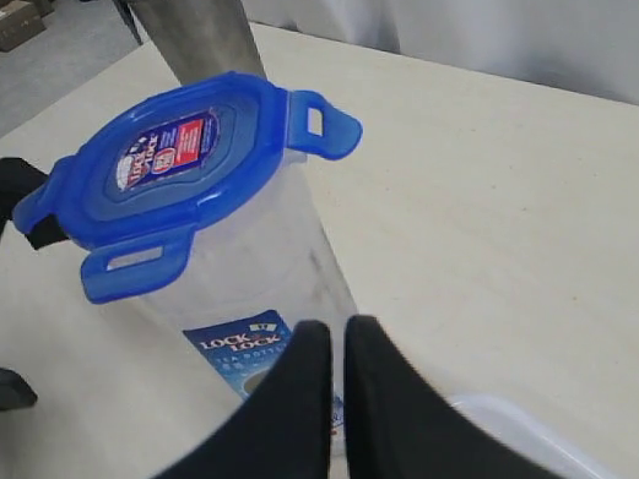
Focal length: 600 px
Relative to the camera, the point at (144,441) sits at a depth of 35.5cm.
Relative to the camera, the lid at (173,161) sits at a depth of 20.4cm.
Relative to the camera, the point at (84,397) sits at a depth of 39.4cm.
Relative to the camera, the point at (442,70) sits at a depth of 55.0cm.
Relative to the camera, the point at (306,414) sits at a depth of 8.0cm.
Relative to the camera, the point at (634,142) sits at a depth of 40.8cm.
